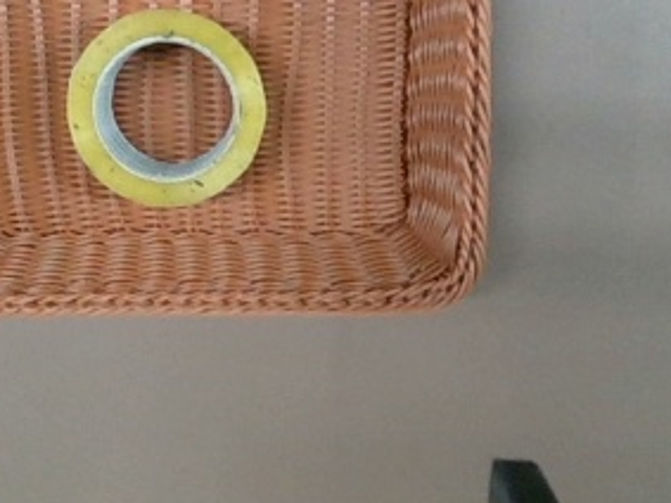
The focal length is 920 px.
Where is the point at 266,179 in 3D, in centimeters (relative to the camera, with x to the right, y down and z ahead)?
(-4.4, -4.6, 57.6)

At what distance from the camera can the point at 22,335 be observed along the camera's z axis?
0.59 m

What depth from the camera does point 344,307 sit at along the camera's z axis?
1.771 feet

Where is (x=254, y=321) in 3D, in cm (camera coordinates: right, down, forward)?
(-5.3, 4.4, 60.3)

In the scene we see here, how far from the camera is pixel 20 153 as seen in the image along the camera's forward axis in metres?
0.56

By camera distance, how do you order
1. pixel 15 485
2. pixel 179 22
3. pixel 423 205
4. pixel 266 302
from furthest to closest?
pixel 15 485 → pixel 423 205 → pixel 266 302 → pixel 179 22

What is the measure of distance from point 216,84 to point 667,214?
0.30 meters

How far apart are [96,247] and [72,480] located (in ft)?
0.54

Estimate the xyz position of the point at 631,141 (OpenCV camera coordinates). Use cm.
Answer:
(18.9, -7.2, 59.7)

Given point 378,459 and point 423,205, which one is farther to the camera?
point 378,459

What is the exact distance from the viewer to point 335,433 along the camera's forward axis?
626mm

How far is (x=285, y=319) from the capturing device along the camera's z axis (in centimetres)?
60.4

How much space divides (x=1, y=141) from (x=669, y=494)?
50.3cm

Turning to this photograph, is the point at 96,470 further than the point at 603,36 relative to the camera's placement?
Yes

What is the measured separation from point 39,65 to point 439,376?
12.82 inches

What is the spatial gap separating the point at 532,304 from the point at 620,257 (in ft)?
0.21

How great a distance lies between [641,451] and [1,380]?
430mm

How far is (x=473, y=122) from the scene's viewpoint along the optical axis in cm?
52.1

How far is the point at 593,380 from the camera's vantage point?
0.63 metres

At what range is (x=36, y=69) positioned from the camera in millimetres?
545

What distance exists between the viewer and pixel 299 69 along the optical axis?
1.839ft

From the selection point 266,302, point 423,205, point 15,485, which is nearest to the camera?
point 266,302

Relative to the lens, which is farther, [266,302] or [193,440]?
[193,440]
